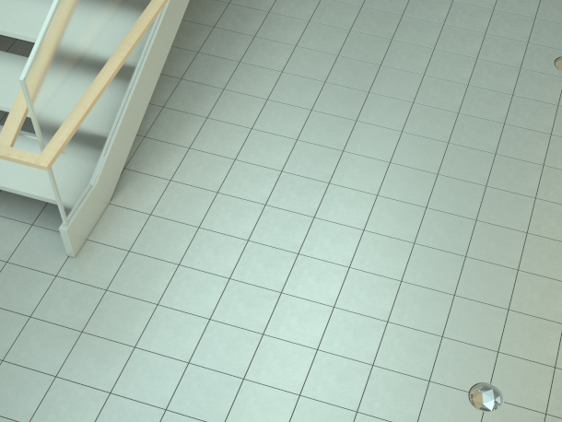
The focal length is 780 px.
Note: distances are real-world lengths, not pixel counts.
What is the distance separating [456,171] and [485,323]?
125cm

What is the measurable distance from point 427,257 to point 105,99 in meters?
2.10

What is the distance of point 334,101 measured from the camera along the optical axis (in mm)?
5898

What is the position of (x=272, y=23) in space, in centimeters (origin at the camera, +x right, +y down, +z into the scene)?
(-6, -134, 654)

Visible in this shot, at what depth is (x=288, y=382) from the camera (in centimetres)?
419

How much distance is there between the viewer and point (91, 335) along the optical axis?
440 centimetres

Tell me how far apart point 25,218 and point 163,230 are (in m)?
0.86

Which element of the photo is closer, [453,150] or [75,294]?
[75,294]

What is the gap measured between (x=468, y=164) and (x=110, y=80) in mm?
2358

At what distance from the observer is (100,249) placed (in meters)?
4.87

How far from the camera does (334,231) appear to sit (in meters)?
5.01

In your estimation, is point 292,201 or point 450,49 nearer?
point 292,201

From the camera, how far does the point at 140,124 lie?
5685 mm

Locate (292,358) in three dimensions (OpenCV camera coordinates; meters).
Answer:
(0.06, 0.80, 4.31)

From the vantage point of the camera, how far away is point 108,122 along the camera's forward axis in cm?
499

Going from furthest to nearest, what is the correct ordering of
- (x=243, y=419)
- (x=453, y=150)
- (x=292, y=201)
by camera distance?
(x=453, y=150) > (x=292, y=201) > (x=243, y=419)

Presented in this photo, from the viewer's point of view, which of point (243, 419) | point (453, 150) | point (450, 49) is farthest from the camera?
point (450, 49)

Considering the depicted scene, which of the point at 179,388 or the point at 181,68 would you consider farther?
the point at 181,68

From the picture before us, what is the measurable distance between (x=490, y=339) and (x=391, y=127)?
1.84 meters

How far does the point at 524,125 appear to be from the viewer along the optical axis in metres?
5.76

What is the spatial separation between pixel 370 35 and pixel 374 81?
0.54 meters

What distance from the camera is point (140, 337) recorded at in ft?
14.4

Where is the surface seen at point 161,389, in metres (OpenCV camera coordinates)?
(-0.65, 0.94, 4.15)
